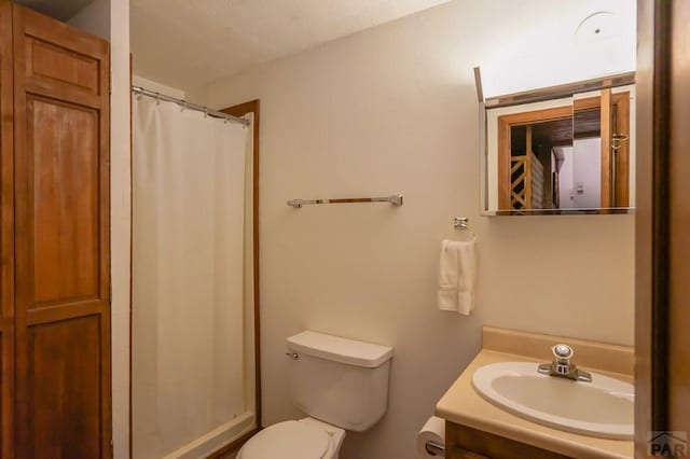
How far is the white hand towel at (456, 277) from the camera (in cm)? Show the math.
Opposite edges: (459, 240), (454, 312)
Actual span: about 29.3 cm
Apparent span = sqrt((459 - 454)^2 + (312 - 240)^2) = 72 px
Focal length: about 370 px
Depth = focal length * actual span / apparent span = 370 * 29.3 / 72 = 150.6 cm
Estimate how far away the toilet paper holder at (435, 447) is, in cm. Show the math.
Opposite edges: (424, 448), (444, 448)
Actual span: about 6.6 cm
Apparent span = 444 - 424 = 20 px
Depth = focal length * actual span / apparent span = 370 * 6.6 / 20 = 122.1 cm
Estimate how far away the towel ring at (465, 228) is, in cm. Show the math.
Opposite edges: (464, 216), (464, 239)
Actual span: about 9.8 cm
Apparent span = 239 - 216 = 23 px
Depth = focal length * actual span / apparent span = 370 * 9.8 / 23 = 157.7 cm
